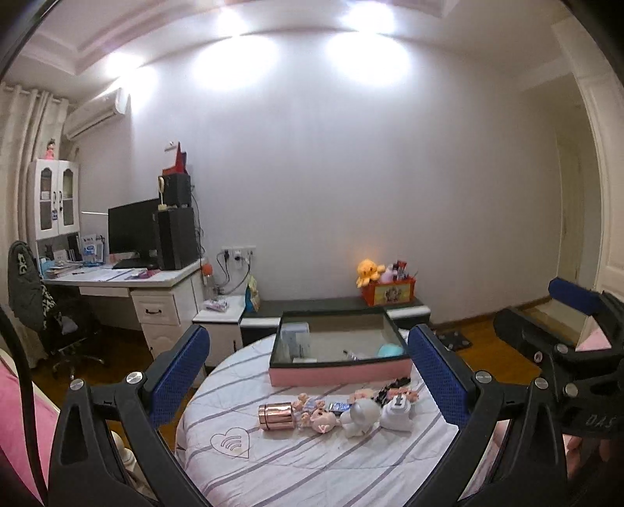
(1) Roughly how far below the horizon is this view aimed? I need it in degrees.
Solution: ~12 deg
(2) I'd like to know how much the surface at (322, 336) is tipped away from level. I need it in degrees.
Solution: ~4 deg
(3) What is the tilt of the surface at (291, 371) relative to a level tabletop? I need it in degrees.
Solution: ~84 deg
